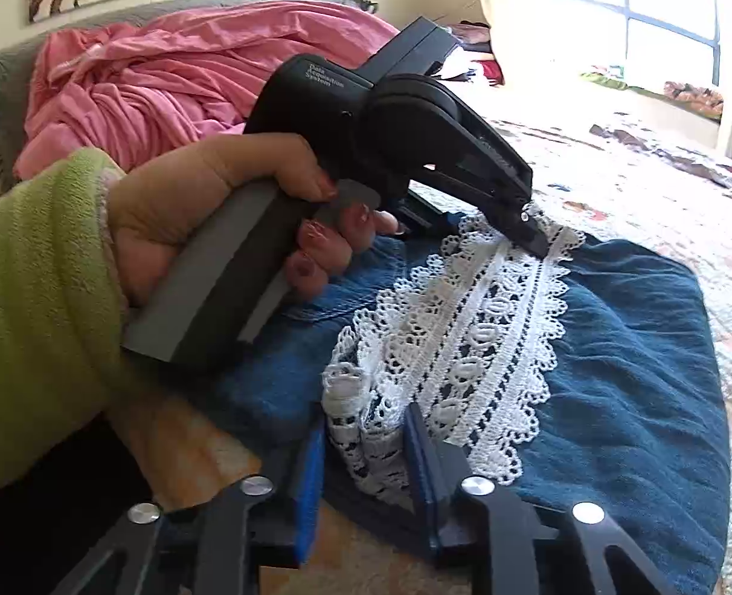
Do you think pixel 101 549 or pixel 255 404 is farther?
pixel 255 404

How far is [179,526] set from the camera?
6.5cm

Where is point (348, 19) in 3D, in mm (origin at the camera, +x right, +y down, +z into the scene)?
(-40, -684, 722)

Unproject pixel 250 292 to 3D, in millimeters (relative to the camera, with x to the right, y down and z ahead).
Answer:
(-43, -2, 135)

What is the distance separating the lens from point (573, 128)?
0.767 metres

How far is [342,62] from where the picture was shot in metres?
0.757

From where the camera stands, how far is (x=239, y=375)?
151 mm

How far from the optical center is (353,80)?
0.417ft

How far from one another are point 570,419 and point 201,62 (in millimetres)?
831

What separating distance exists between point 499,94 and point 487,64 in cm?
98.3

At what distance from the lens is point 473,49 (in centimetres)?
202.9

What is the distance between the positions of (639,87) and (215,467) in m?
3.105

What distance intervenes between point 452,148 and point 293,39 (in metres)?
0.793

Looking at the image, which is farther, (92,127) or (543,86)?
(543,86)

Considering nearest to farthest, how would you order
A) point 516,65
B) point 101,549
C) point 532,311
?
point 101,549, point 532,311, point 516,65

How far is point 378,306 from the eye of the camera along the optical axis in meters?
0.169

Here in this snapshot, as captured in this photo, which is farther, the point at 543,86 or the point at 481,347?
the point at 543,86

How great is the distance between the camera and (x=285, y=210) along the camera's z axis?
0.454 ft

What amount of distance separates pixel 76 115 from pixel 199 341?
0.652 meters

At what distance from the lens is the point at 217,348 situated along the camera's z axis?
0.129 metres

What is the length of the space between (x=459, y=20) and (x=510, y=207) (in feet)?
9.885

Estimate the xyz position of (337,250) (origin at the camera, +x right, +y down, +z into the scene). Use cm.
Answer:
(-1.2, -1.9, 15.0)

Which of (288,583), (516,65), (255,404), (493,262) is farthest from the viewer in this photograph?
(516,65)
